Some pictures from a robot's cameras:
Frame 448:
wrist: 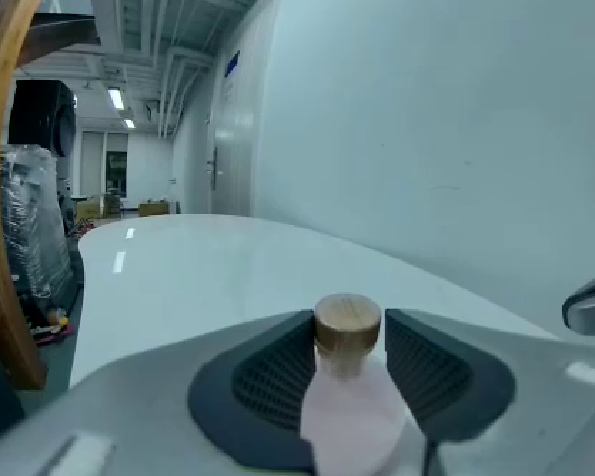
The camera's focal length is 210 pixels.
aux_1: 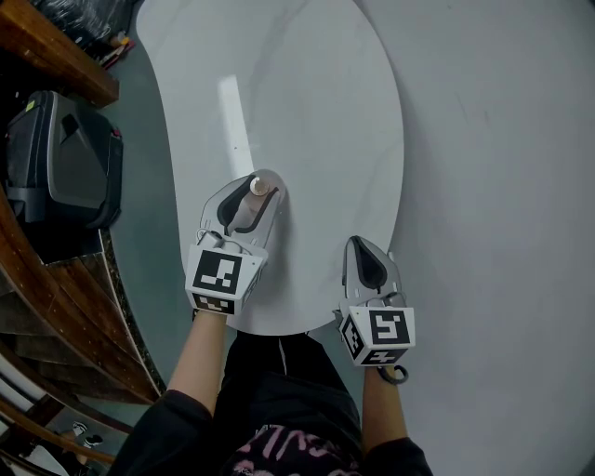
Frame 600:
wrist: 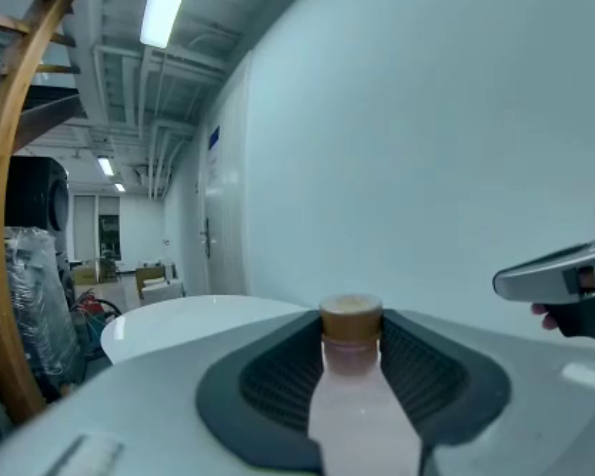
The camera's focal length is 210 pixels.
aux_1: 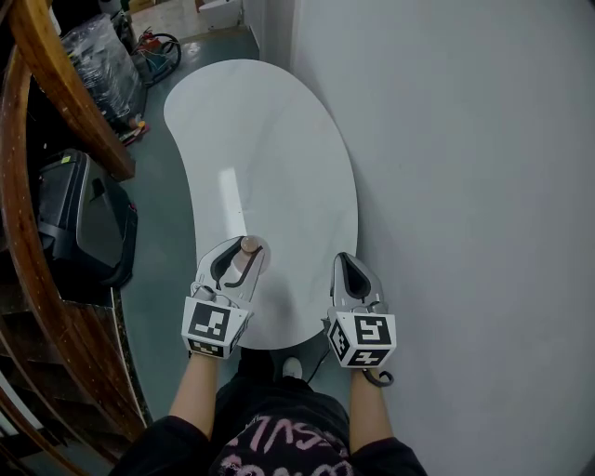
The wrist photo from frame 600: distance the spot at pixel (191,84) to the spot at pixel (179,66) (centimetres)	37.5
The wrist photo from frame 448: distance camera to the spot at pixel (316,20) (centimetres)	54.6
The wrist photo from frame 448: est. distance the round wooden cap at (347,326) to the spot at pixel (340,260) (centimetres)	35.5
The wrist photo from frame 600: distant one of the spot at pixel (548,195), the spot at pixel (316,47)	spot at pixel (316,47)
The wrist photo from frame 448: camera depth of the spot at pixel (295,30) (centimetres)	65.0
